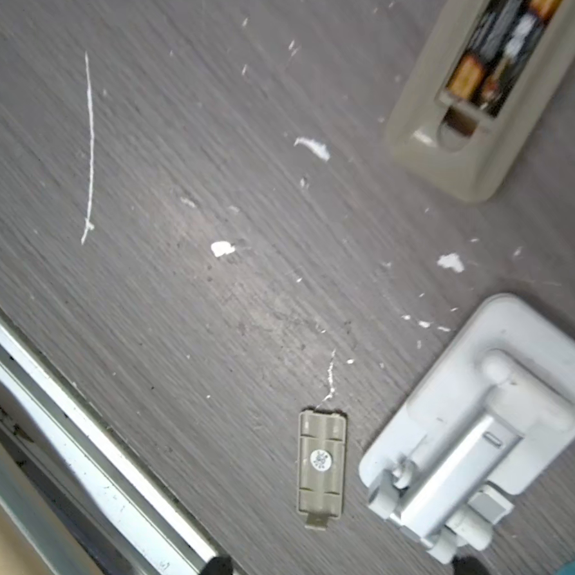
A card covers exactly one half of the image, left or right. Which half must it be if the white ribbed stand located at column 491, row 409 is showing? Left.
To spot the white ribbed stand located at column 491, row 409 near the end of an edge-to-edge sweep of the photo, should the sweep begin at the left or right edge? Left.
